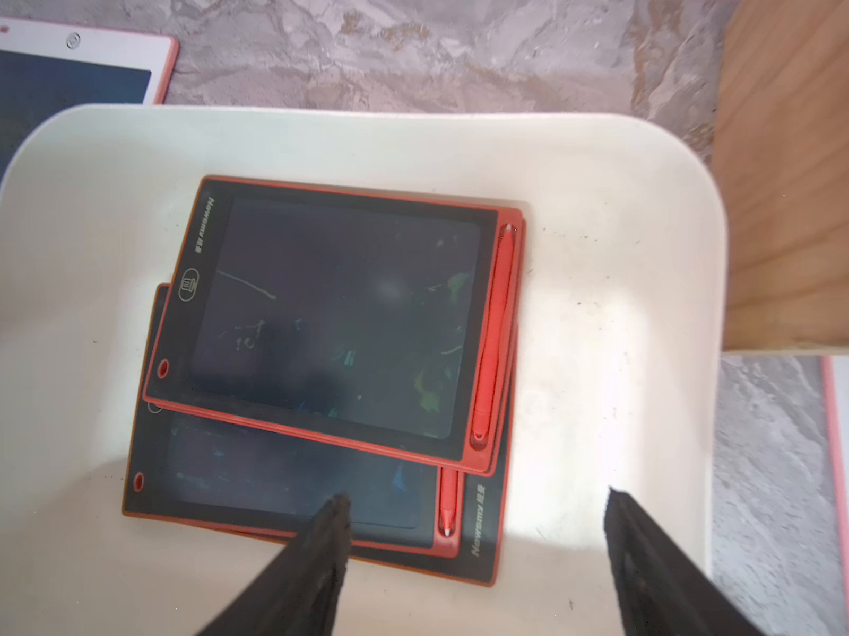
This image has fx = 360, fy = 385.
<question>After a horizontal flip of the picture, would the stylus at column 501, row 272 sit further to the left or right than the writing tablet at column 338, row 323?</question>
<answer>left</answer>
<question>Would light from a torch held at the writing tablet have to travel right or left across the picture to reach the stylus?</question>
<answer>right</answer>
